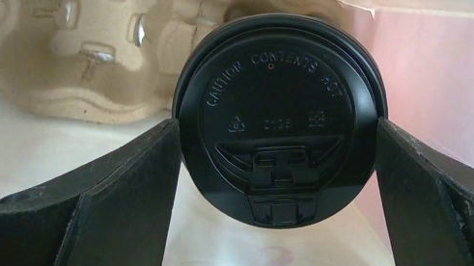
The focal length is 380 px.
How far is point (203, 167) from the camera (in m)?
0.144
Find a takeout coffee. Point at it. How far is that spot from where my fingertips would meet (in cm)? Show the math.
Where the fingertips would meet: pixel (278, 128), depth ≈ 14.9 cm
Takeout coffee: pixel (278, 115), depth ≈ 14.5 cm
Forward = object depth - fingertip depth = 14.5 - 14.9 = -0.4 cm
Right of the fingertips ≈ 0.0 cm
Down from the fingertips ≈ -0.6 cm
Total distance = √(forward² + right² + down²) = √((-0.4)² + 0.0² + (-0.6)²) = 0.7 cm
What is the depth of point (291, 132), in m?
0.145
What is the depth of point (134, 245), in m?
0.099
